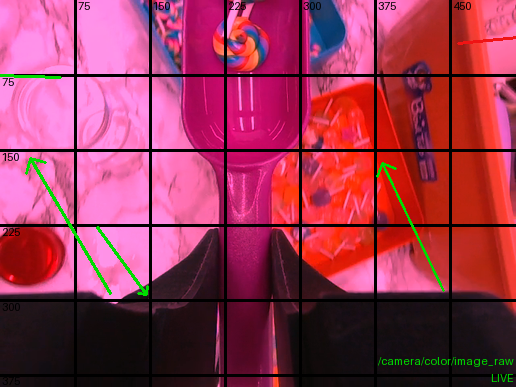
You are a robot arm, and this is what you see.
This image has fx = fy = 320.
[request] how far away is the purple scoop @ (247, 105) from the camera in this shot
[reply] 6.4 inches
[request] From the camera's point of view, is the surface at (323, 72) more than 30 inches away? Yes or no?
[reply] no
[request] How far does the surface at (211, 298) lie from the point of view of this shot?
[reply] 4.1 inches
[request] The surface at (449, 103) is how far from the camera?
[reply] 10.9 inches
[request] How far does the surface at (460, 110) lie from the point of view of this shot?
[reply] 10.4 inches
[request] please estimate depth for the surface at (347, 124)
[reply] 15.3 inches
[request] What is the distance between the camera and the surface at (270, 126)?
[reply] 6.2 inches
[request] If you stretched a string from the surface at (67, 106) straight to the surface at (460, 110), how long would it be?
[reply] 15.1 inches
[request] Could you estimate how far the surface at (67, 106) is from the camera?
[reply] 13.2 inches
